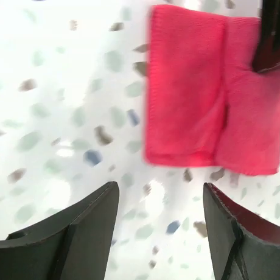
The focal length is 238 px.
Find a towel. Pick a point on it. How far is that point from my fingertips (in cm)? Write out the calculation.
Where the fingertips would meet: at (159, 187), depth ~ 14.8 cm
Towel: at (206, 91), depth ~ 23.8 cm
Forward = object depth - fingertip depth = 23.8 - 14.8 = 9.0 cm
Right of the fingertips ~ 4.1 cm
Down from the fingertips ~ -8.1 cm
Straight-line distance = sqrt(forward**2 + right**2 + down**2) = sqrt(9.0**2 + 4.1**2 + (-8.1)**2) = 12.8 cm
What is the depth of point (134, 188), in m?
0.241
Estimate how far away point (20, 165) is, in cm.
20.7
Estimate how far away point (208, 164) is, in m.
0.256
